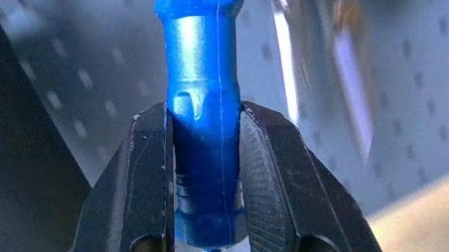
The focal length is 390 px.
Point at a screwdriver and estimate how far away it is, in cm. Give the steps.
Position in the image: (198, 59)
Edges: (167, 103), (240, 102)
Apparent size = √((240 − 167)² + (103 − 102)²) = 73 px
True size ≈ 1.8 cm
Depth = focal length × true size ÷ apparent size = 390 × 1.8 ÷ 73 = 9.6 cm
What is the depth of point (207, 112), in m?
0.093
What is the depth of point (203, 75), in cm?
9.4
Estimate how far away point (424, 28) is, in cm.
23.1
